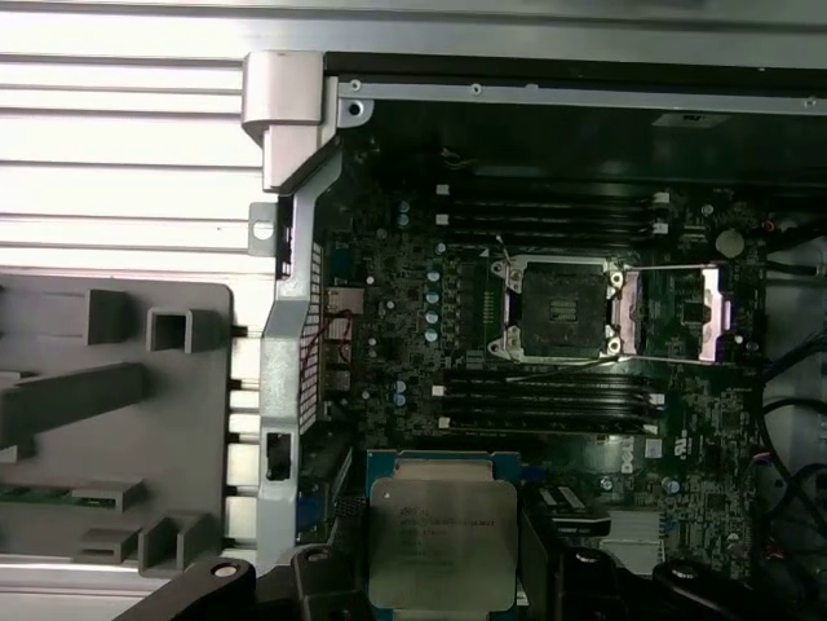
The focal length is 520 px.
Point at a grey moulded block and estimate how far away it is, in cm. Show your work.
Position in the image: (190, 330)
Edge pixels: (146, 329), (222, 332)
Size in the image = √((222 − 146)² + (332 − 329)²) = 76 px
Physical size ≈ 5.4 cm
Distance = focal length × physical size / size in the image = 520 × 5.4 / 76 = 36.9 cm
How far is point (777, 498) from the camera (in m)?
0.365
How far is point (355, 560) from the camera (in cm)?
12.3
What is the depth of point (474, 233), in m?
0.358
